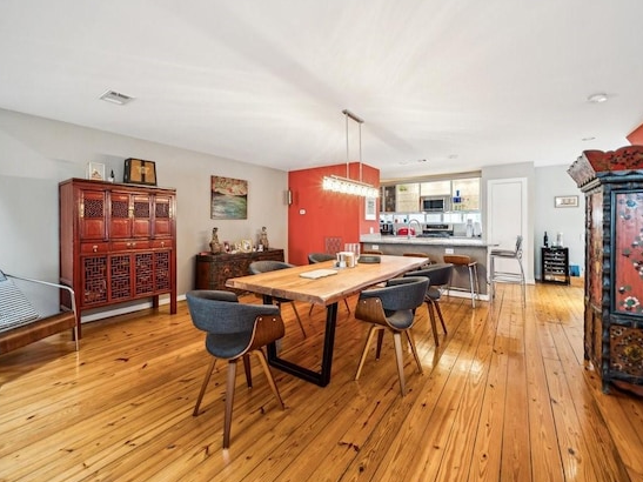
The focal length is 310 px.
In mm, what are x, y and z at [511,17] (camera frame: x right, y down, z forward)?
(1124, -1316, 1787)

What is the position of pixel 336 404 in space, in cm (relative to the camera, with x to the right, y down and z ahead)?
(11, 112, 209)

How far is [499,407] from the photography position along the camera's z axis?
203 centimetres

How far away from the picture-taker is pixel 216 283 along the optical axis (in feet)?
16.1

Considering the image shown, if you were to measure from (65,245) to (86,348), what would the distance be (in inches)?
49.5

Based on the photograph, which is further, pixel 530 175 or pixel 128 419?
pixel 530 175

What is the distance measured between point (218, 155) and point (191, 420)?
435 cm

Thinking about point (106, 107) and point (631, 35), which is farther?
point (106, 107)

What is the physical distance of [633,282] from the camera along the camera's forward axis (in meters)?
2.05

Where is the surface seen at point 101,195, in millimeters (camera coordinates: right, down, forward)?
(-2499, -514, 3573)

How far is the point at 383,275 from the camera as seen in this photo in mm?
2662

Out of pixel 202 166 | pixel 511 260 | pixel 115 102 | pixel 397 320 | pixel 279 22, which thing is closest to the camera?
pixel 279 22

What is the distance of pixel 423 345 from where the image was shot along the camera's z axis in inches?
121

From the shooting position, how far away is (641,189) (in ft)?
6.59

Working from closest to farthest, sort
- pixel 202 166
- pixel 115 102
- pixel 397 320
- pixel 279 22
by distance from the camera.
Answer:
pixel 279 22
pixel 397 320
pixel 115 102
pixel 202 166

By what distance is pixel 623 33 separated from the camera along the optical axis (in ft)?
6.28

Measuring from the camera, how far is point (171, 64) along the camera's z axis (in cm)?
237

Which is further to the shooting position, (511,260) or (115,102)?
(511,260)

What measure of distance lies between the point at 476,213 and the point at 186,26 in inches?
271

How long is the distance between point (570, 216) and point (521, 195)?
1174 mm

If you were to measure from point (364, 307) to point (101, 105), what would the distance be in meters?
3.28

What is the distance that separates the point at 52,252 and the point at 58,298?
22.4 inches

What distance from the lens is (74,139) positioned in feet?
12.4
